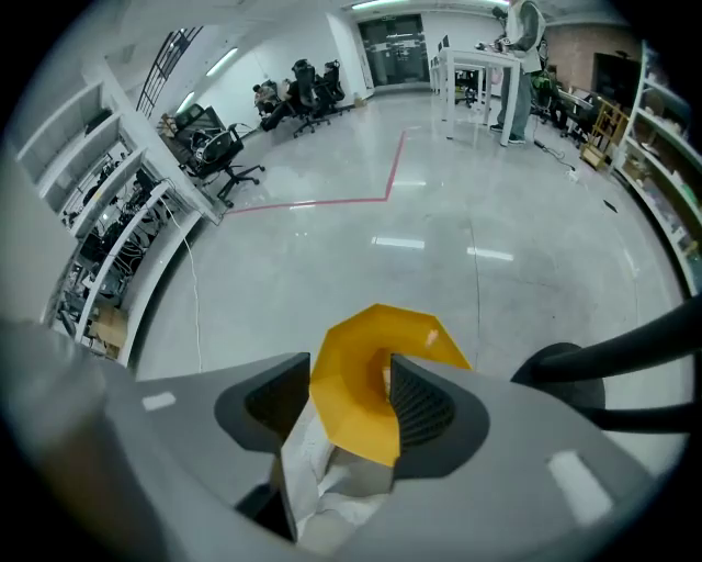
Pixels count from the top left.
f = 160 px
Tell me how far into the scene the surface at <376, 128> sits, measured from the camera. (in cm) The surface at <376, 128> has a depth from the camera of 153.2 centimetres.
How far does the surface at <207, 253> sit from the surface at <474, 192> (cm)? Taking depth into account, the surface at <474, 192> and the surface at <207, 253> are 184.5 centimetres apart.
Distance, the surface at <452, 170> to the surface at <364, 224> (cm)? The distance from the surface at <452, 170> to the surface at <364, 224> is 68.7 centimetres.
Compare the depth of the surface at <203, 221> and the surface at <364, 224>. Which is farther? Of the surface at <203, 221> and the surface at <364, 224>, the one with the larger depth is the surface at <203, 221>.
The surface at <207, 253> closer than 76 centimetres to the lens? no
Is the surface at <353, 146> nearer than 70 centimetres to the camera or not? no
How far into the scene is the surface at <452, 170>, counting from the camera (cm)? From the lens, the surface at <452, 170> is about 82.6 centimetres away.
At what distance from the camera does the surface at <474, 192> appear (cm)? Relative to the camera, the surface at <474, 192> sits at a depth of 69.6 centimetres.
